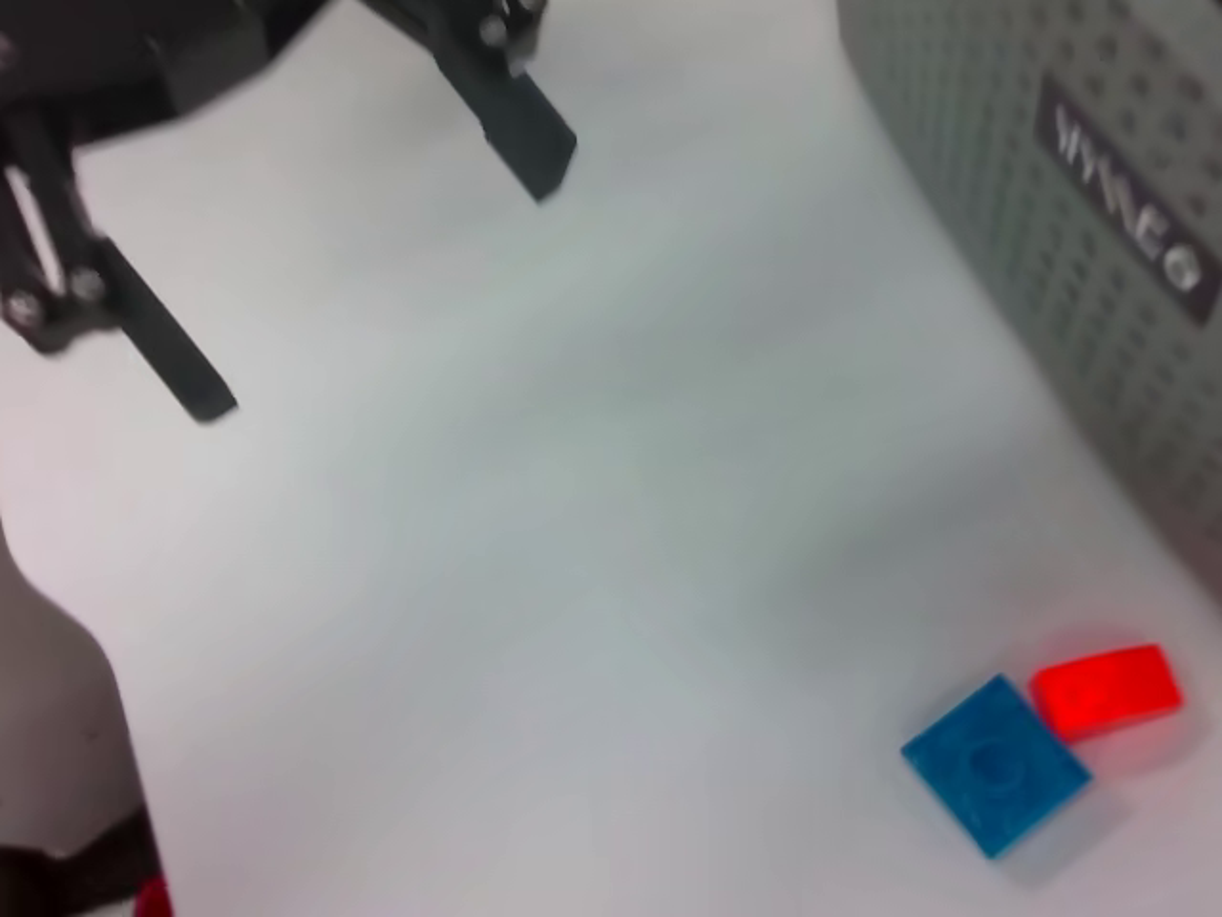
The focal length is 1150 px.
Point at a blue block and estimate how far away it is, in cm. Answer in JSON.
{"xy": [990, 759], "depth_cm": 28.1}
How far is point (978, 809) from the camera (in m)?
0.277
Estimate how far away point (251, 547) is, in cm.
35.7
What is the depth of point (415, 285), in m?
0.381
